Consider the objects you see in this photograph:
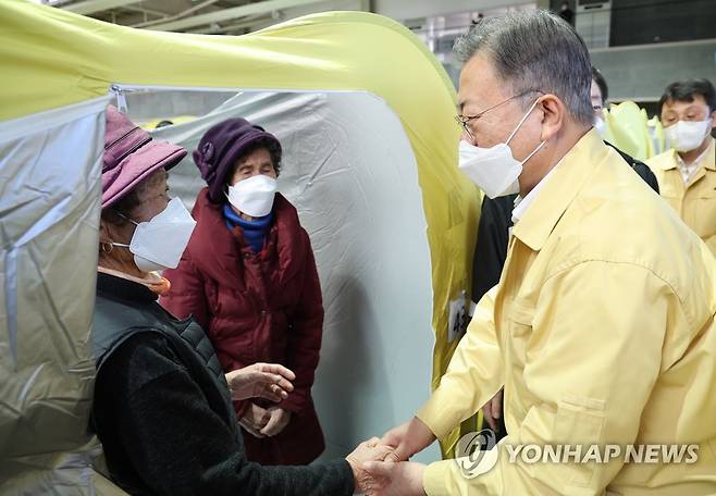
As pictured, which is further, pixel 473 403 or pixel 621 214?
pixel 473 403

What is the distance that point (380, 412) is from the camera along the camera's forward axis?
2158mm

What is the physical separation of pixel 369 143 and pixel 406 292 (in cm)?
61

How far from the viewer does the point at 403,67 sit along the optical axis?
1.61 m

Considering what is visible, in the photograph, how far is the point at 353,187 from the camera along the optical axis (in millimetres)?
2098

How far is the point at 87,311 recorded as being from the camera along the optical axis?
71cm

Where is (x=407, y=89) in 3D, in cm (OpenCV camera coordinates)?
(15, -49, 159)

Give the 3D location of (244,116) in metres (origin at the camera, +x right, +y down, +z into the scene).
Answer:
(-0.48, -0.55, 2.13)

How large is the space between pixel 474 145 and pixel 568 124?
0.62 feet

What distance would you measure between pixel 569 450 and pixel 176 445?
59 cm

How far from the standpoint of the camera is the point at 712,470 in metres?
0.79

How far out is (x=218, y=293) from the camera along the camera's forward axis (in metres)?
1.56

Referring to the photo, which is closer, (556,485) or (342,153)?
(556,485)

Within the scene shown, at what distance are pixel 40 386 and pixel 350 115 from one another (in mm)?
1579

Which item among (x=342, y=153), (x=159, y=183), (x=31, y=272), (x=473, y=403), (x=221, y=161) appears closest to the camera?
(x=31, y=272)

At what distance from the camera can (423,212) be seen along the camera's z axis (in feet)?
5.61

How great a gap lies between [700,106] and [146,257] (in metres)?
2.75

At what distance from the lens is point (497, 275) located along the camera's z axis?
68.5 inches

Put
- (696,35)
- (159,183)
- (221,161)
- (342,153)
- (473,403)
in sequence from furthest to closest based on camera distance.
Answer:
(696,35) → (342,153) → (221,161) → (473,403) → (159,183)

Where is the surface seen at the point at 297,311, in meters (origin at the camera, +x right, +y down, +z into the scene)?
(-0.21, 0.22, 1.75)

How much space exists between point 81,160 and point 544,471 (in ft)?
2.69

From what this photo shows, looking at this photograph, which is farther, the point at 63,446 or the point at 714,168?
the point at 714,168

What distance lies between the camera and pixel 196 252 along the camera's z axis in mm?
1532
